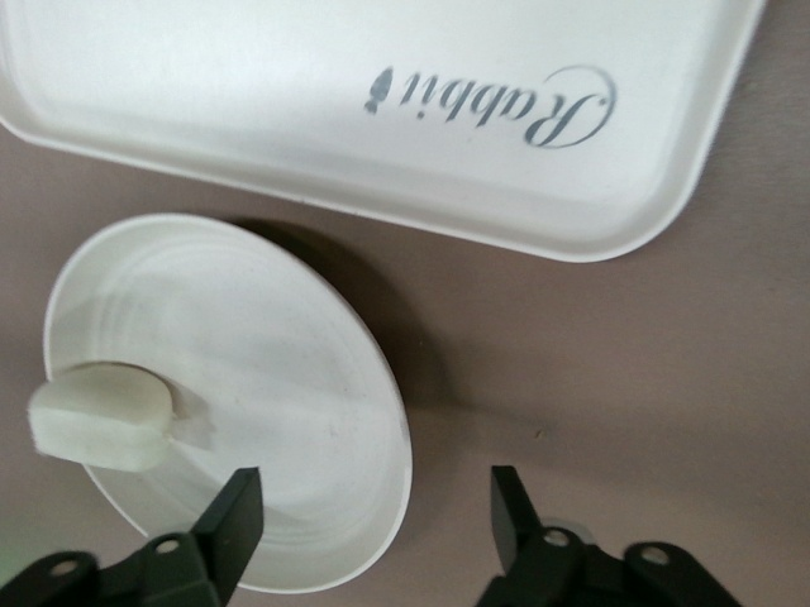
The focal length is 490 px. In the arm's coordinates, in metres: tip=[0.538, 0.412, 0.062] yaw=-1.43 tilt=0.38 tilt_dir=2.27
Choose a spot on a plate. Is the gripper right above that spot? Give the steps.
Plate: pixel (280, 378)
Going straight down, the gripper lands at: (410, 426)
Offset right in the picture ≈ -0.074 m
Offset up in the picture ≈ -0.001 m
Picture right, in the arm's axes = (cos(yaw), sin(yaw)) = (cos(-1.43), sin(-1.43)) = (0.140, -0.990)
Picture up, in the arm's axes = (-sin(yaw), cos(yaw)) = (0.990, 0.140)
Move = offset right · picture right + offset up · picture up = -0.074 · (0.140, -0.990) + (-0.001) · (0.990, 0.140) = (-0.011, 0.073) m
Goal = tip + move = (0.538, 0.412) + (-0.011, 0.073) = (0.527, 0.485) m
Distance to move = √((-0.011)² + 0.073²) = 0.074 m
Lined up (within 0.02 m)? 0.074 ≥ 0.02, so no
